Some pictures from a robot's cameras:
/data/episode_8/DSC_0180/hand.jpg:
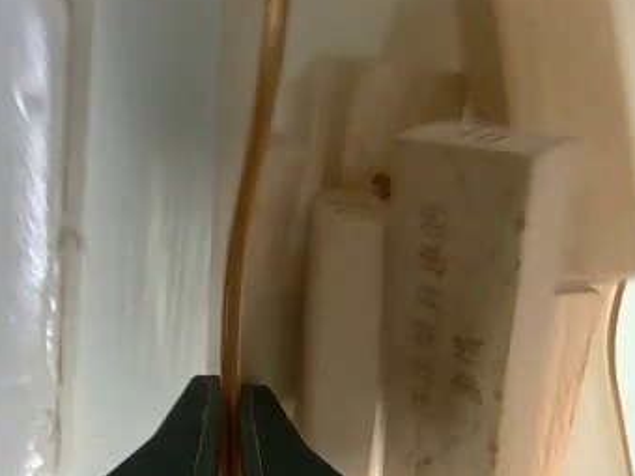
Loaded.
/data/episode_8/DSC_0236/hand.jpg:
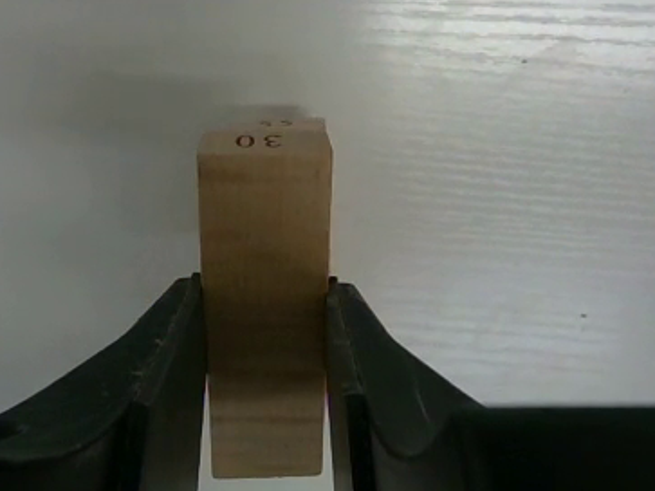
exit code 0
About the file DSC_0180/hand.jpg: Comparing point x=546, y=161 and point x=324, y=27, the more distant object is point x=324, y=27.
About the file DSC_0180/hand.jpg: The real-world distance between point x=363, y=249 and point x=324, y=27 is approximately 0.05 m.
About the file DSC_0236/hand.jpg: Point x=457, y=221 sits 0.21 m from the camera.
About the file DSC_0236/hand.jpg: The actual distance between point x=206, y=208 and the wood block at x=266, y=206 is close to 0.01 m.
